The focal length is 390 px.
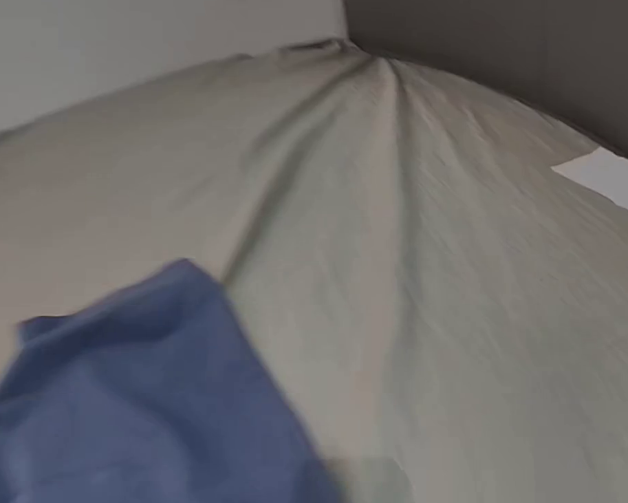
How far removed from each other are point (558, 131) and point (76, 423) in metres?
0.636

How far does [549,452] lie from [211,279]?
0.216 meters

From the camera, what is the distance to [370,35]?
0.974 metres

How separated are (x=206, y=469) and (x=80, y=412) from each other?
9.5cm

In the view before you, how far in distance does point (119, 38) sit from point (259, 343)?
1.090m

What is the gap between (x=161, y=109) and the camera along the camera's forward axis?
2.160 ft

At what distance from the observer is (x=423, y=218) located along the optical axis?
298 millimetres

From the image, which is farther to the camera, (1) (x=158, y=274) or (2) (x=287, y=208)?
(2) (x=287, y=208)

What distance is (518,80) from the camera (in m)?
0.564

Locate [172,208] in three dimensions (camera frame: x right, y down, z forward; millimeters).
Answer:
(-125, -43, 338)

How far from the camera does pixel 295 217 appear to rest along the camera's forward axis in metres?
0.305

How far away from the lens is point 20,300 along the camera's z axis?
254 millimetres

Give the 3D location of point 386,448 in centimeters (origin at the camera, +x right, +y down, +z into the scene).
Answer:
(3.4, 8.4, 15.4)

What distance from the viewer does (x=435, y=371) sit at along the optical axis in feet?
0.613

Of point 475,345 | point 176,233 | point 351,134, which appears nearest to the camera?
point 475,345

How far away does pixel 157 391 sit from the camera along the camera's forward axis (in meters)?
0.202

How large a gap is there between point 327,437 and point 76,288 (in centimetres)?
21.8

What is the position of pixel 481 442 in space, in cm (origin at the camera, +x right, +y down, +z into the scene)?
(7.9, 8.2, 15.3)

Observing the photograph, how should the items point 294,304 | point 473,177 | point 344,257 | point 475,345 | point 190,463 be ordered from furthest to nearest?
1. point 473,177
2. point 344,257
3. point 294,304
4. point 475,345
5. point 190,463

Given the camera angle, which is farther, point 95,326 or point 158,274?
point 158,274

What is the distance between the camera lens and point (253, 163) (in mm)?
395

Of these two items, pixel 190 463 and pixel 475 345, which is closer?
pixel 190 463

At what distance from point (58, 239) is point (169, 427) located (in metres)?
0.243
